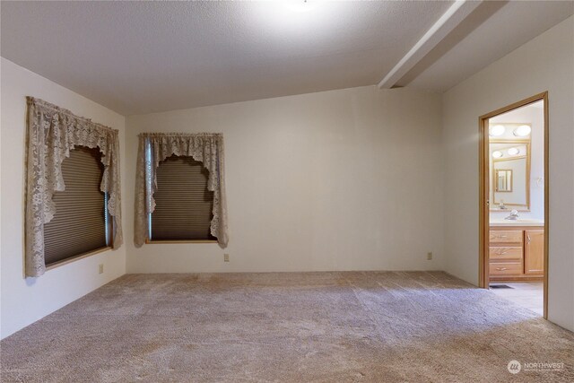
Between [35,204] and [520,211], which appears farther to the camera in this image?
[520,211]

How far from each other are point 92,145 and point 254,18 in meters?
2.63

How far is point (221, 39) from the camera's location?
2.51 m

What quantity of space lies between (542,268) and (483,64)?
297 centimetres

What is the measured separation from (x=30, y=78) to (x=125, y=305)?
241 centimetres

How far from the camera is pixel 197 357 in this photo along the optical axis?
7.18ft

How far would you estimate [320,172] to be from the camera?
14.6ft

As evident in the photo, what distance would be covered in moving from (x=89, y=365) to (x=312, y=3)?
310cm

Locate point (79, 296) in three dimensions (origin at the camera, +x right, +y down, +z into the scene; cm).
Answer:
(-240, 121, 338)

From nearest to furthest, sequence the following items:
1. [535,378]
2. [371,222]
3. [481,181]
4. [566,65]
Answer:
[535,378] → [566,65] → [481,181] → [371,222]

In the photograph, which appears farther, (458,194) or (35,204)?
(458,194)

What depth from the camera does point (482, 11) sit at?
2400 mm

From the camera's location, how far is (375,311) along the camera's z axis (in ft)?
9.76

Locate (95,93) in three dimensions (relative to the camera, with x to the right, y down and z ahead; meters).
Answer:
(-2.24, -1.14, 3.41)

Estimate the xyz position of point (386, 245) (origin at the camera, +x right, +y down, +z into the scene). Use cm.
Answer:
(152, 82, 448)

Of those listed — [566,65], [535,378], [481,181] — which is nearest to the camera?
[535,378]

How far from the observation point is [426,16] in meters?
2.52

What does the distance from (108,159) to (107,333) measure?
2312mm

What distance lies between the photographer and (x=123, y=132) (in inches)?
172

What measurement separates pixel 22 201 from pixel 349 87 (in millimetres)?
4121

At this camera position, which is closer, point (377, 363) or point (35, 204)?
point (377, 363)

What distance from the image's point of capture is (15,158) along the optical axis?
8.37 feet

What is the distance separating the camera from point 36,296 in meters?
2.78
